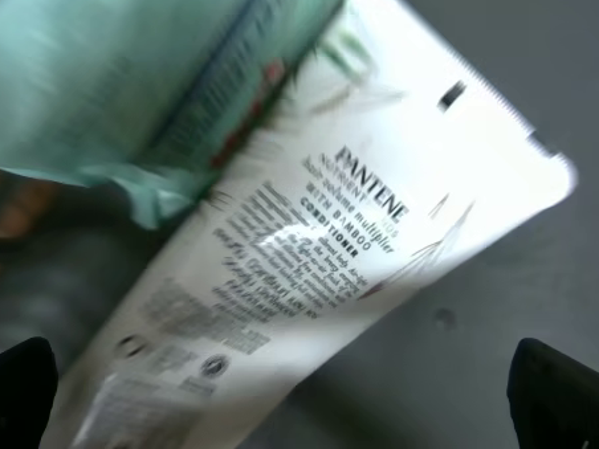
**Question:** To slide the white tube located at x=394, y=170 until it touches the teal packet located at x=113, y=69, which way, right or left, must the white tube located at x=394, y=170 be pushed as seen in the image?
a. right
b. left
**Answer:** b

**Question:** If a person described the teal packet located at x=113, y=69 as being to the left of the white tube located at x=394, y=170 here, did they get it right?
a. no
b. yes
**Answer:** b

